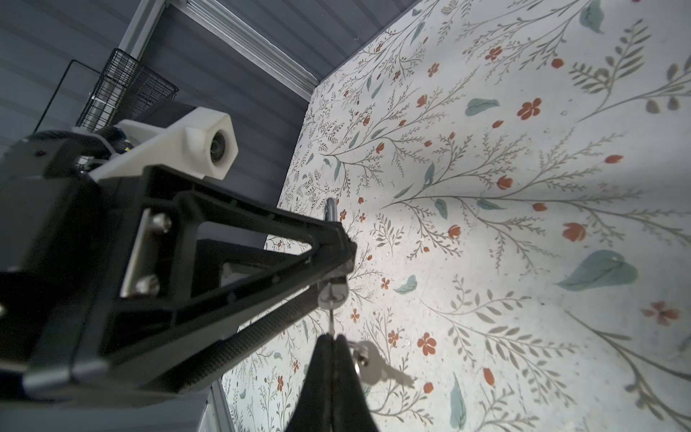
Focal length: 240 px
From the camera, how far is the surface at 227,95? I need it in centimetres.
59.2 centimetres
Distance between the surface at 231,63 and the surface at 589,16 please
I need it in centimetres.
63.8 centimetres
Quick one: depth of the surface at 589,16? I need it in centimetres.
18.4 centimetres
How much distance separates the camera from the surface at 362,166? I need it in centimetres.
36.2 centimetres
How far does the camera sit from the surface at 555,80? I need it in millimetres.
189 millimetres
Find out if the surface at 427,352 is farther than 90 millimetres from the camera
yep
